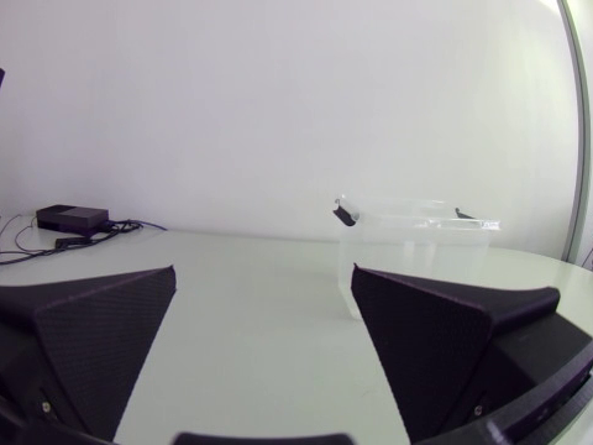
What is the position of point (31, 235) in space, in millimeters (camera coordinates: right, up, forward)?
(-758, -58, 540)

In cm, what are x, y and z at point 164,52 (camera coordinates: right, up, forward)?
(-38.3, 50.8, 65.7)

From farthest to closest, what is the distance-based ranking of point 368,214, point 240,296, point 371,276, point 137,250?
1. point 137,250
2. point 240,296
3. point 368,214
4. point 371,276

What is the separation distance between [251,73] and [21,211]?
3.573 ft

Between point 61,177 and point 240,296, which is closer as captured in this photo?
point 240,296

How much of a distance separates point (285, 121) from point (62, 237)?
725 mm

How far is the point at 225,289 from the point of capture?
48.9 cm

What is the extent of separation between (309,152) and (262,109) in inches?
7.07

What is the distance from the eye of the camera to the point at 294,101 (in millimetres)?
729

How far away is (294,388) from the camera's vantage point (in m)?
0.28

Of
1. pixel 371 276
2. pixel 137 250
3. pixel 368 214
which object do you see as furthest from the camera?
pixel 137 250

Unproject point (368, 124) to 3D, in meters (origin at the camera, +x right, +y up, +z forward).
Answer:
(0.215, 0.279, 0.758)

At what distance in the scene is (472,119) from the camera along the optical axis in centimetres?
77.1

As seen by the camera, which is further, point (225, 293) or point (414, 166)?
point (414, 166)

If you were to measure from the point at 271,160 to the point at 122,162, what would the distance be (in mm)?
469

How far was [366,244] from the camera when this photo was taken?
0.40 metres

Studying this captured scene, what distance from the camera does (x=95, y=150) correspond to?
0.72 m

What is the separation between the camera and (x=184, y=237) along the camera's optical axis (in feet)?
2.41

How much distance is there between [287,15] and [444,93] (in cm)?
54.5

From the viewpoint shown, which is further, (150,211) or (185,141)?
(150,211)

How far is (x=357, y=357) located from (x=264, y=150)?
593 millimetres

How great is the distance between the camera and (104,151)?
0.72 metres

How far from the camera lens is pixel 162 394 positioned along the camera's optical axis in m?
0.23
